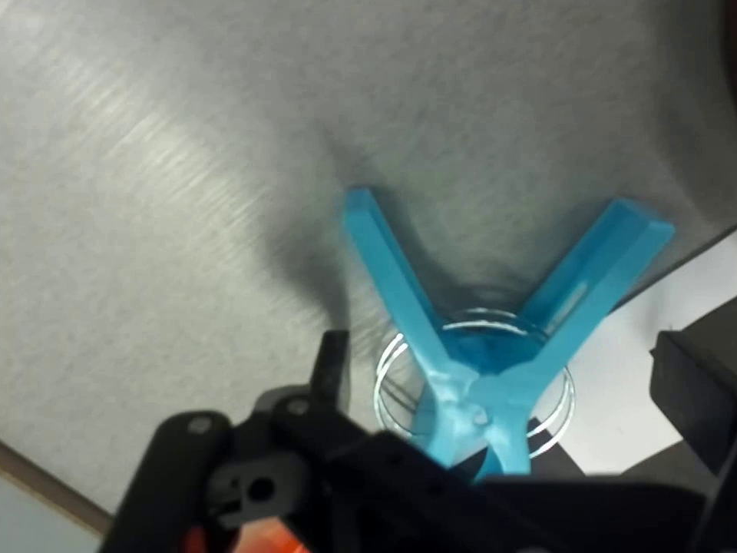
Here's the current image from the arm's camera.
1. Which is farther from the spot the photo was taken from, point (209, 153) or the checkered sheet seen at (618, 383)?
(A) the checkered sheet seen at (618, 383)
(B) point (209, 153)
A
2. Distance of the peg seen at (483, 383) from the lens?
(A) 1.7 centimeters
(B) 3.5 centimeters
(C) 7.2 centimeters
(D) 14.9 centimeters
D
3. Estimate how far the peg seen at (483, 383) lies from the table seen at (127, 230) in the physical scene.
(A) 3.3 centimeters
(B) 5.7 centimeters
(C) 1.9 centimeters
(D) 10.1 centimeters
D
